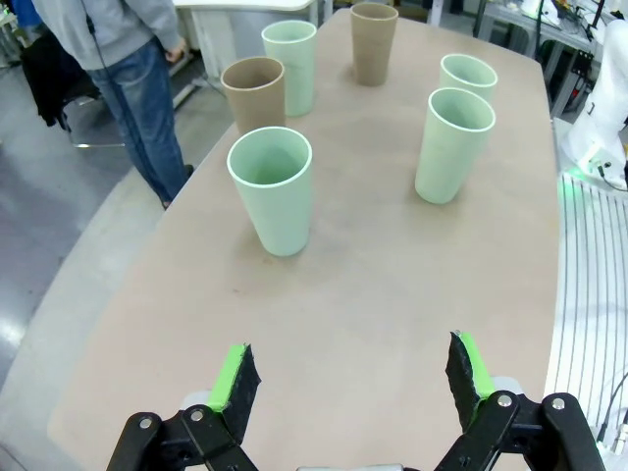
The z-distance from the camera to the mint cup at pixel (x=270, y=191) is 34 cm.
Along the camera's viewing axis, pixel (x=213, y=78) is 227 cm out.
The distance between the camera and pixel (x=340, y=103) comes out to 65 cm.
The segment joining the mint cup at pixel (x=270, y=191) and pixel (x=469, y=50) has a length of 77 cm.
The range offset of pixel (x=78, y=135) beyond pixel (x=469, y=50) is 131 cm.
Between pixel (x=191, y=57) and pixel (x=490, y=81), the one lying at greater depth is pixel (x=191, y=57).
The estimated distance from pixel (x=213, y=78) to pixel (x=340, y=103) is 200 cm.
